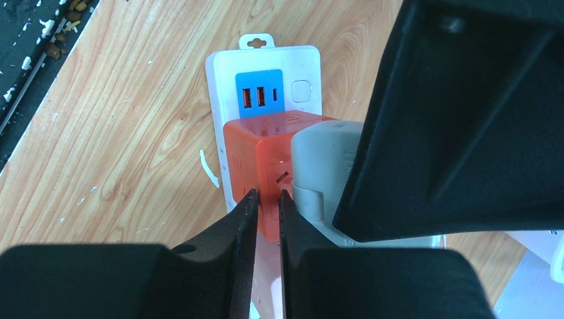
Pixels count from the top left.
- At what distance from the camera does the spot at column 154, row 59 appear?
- 18.7 cm.
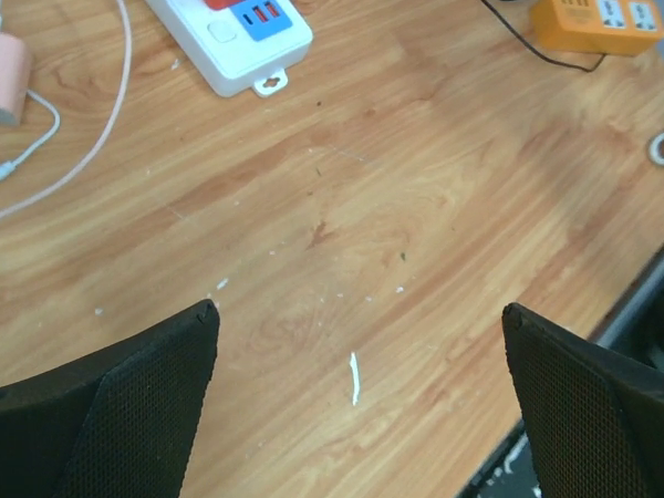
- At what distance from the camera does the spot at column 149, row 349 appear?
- 10.6 cm.
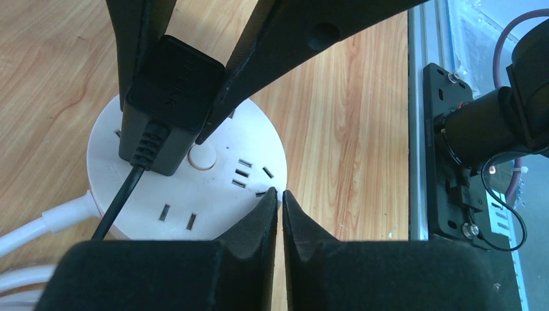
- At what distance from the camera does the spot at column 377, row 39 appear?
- 30.5 cm.
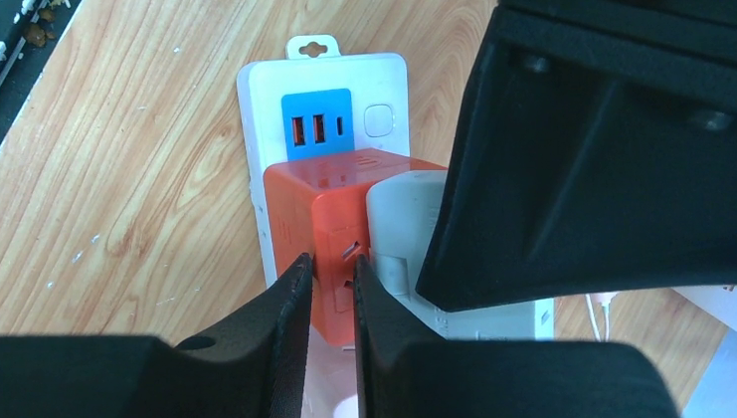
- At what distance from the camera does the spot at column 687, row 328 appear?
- 48.9 cm.
